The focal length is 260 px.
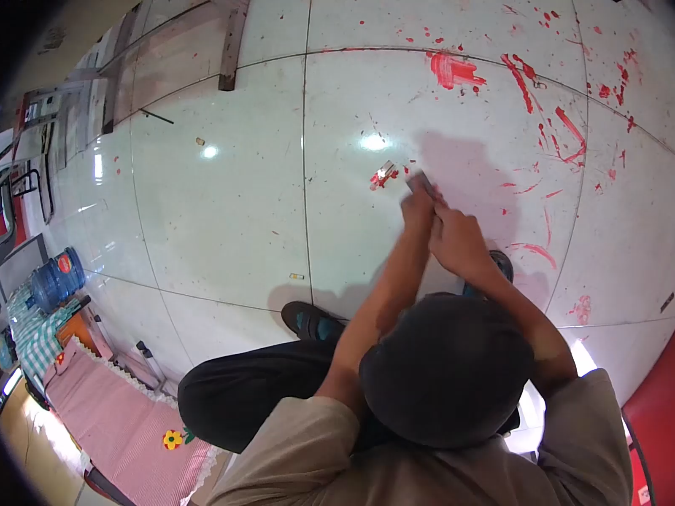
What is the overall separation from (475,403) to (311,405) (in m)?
0.185

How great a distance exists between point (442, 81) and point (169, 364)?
1.659 m

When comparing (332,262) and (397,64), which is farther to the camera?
(332,262)

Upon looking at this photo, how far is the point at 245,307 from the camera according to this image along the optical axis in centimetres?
69.8

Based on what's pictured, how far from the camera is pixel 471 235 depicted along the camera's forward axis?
30.9cm

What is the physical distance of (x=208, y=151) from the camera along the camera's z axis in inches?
20.81

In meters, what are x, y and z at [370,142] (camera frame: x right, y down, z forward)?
(0.058, -0.206, 0.450)

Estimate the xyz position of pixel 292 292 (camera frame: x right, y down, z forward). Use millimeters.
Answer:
(-111, 96, 630)

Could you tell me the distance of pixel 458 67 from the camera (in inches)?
13.87

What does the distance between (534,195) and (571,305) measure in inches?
13.79

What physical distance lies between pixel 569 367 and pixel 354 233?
45.3cm

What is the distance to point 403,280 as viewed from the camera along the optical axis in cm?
36.0

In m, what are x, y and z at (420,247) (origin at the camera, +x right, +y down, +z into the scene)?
(0.123, -0.009, 0.370)

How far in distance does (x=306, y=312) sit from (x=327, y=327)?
2.48 inches

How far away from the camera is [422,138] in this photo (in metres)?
0.425

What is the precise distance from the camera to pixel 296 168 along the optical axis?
0.505 metres

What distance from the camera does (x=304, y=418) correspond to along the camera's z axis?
244mm

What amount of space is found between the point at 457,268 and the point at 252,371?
0.339 meters

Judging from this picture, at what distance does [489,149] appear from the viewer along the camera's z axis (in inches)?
15.75

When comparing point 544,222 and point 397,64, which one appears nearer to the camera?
point 397,64
